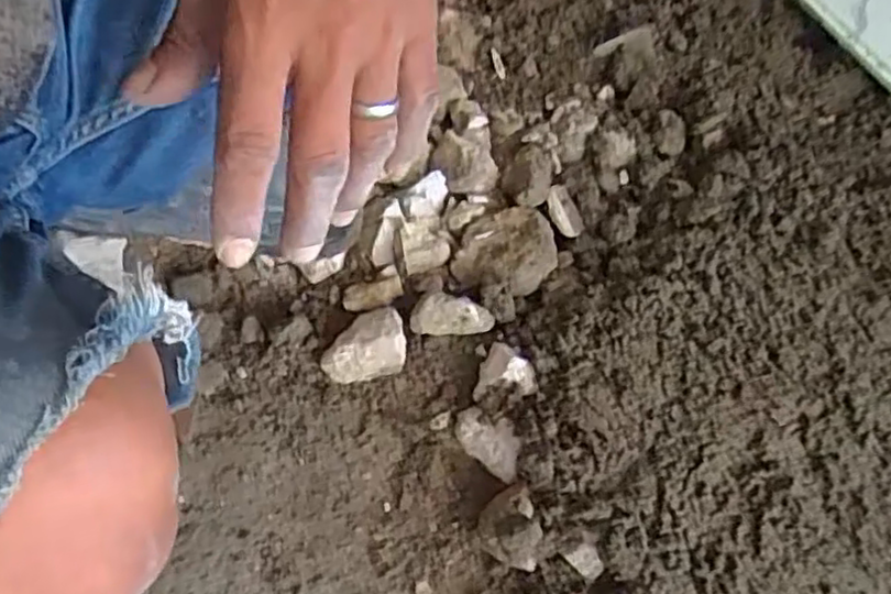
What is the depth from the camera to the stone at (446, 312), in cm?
65.4
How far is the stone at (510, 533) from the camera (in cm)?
58.6
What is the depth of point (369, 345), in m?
0.621
